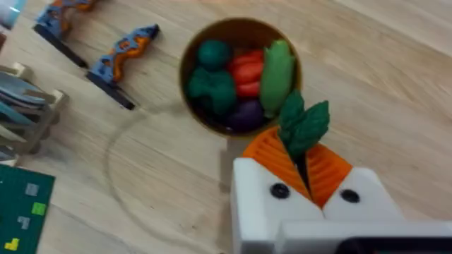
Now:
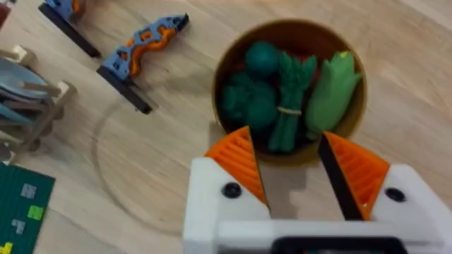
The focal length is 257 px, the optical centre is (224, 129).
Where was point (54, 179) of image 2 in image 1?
[54, 178]
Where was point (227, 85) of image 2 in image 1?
[193, 76]
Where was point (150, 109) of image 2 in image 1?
[134, 106]
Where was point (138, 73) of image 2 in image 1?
[120, 77]
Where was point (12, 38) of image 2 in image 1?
[11, 57]
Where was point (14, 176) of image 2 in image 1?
[18, 176]
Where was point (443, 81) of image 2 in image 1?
[377, 62]
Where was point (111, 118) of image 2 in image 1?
[100, 119]
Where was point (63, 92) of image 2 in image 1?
[58, 99]
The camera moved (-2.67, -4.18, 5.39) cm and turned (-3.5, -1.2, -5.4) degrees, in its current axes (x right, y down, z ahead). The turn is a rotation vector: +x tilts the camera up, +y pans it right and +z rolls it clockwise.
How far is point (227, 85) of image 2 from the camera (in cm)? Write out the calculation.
Match in image 1: (193, 76)
Lens distortion: small
Corrected for the turn = (193, 76) rotated by (3.5, 1.2, 5.4) degrees = (204, 57)
Shift in y = 57 − 85 = -28 px
Pixels from centre = 57 − 129 = -72 px
Depth = (focal length × move down − pixels from centre × move ahead) ÷ shift = (257 × (-4.18) − (-72) × 5.39) ÷ (-28) = (-1074.26 − (-388.08)) ÷ (-28) = -686.18 ÷ (-28) = 24.5 cm
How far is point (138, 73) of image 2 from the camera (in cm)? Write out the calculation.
Match in image 1: (120, 77)
Lens distortion: small
Corrected for the turn = (120, 77) rotated by (3.5, 1.2, 5.4) degrees = (131, 52)
Shift in y = 52 − 73 = -21 px
Pixels from centre = 52 − 129 = -77 px
Depth = (focal length × move down − pixels from centre × move ahead) ÷ shift = (257 × (-4.18) − (-77) × 5.39) ÷ (-21) = (-1074.26 − (-415.03)) ÷ (-21) = -659.23 ÷ (-21) = 31.4 cm
